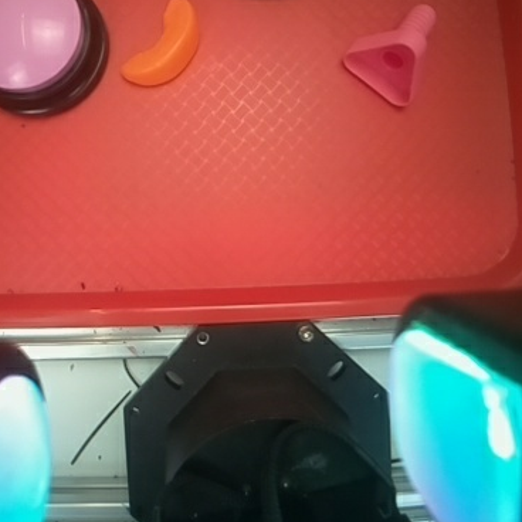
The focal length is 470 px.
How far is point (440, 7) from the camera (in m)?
0.298
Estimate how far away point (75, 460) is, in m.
0.277
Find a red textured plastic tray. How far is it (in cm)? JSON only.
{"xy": [217, 224], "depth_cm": 28.4}
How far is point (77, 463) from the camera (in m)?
0.276
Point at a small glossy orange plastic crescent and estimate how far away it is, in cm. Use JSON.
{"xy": [165, 43], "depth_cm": 27.9}
